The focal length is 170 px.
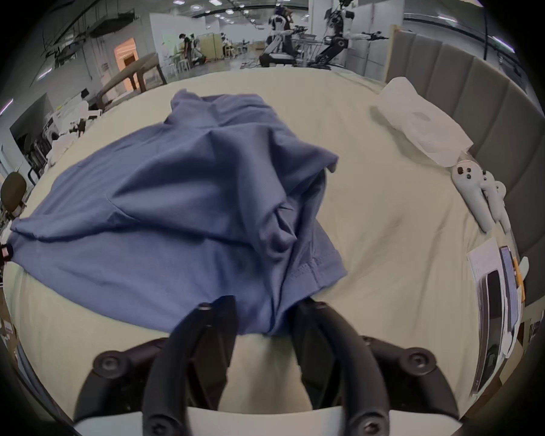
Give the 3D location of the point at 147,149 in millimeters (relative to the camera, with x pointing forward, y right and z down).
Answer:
(212, -197, -111)

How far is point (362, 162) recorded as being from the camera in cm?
18.8

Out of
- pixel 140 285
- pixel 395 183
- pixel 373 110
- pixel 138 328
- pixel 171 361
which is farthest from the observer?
pixel 373 110

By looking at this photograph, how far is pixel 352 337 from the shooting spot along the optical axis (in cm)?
7.5

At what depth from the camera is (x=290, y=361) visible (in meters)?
0.09

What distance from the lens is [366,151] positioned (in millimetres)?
202

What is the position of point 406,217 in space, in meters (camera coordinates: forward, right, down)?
(0.145, 0.141, -0.002)

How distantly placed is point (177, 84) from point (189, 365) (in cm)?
88.1

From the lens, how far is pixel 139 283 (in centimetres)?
14.5

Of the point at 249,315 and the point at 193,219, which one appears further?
the point at 193,219

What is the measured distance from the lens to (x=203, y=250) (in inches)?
6.66

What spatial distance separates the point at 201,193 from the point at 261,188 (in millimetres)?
80

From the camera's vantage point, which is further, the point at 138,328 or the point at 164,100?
the point at 164,100

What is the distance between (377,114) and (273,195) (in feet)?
1.14

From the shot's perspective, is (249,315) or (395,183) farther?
(395,183)

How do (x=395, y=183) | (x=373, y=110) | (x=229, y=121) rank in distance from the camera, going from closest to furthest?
1. (x=395, y=183)
2. (x=229, y=121)
3. (x=373, y=110)

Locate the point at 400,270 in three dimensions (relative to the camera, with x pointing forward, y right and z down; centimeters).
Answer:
(11.6, 10.9, 4.4)

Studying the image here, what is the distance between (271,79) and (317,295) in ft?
1.88

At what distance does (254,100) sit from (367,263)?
0.29 metres

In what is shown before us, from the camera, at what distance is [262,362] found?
0.279 feet

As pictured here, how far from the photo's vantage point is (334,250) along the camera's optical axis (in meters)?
0.15

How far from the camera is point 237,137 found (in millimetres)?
150

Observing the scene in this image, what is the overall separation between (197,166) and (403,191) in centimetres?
23.8
